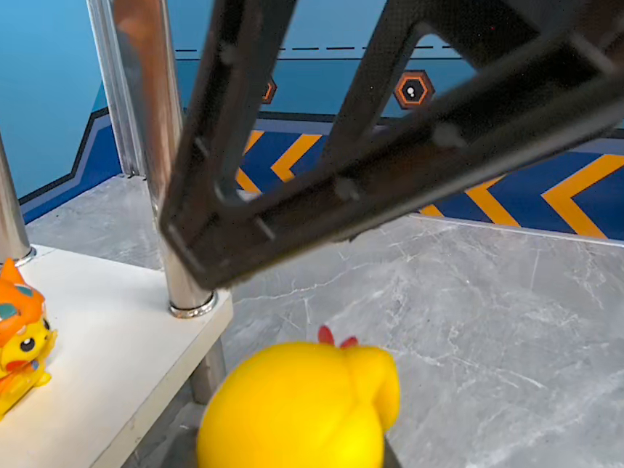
[request] Which is further into the scene, the surface at x=245, y=33 or the surface at x=609, y=463?
1: the surface at x=609, y=463
2: the surface at x=245, y=33
[reply] 1
[request] Distance of the surface at x=574, y=299 from the lens?
1: 15.7 inches
2: 29.6 inches
[reply] 1
[request] which is nearer, the surface at x=438, y=454 or the surface at x=11, y=307
1: the surface at x=11, y=307
2: the surface at x=438, y=454
[reply] 1
[request] Find the distance between the surface at x=433, y=420 and the camera.
1: 5.5 inches
2: 2.5 inches
3: 26.6 inches
4: 12.1 inches
[reply] 4
[request] So how far away from us is the surface at x=8, y=190 in this picture?
1: 8.5 inches
2: 12.9 inches
3: 19.8 inches
[reply] 2
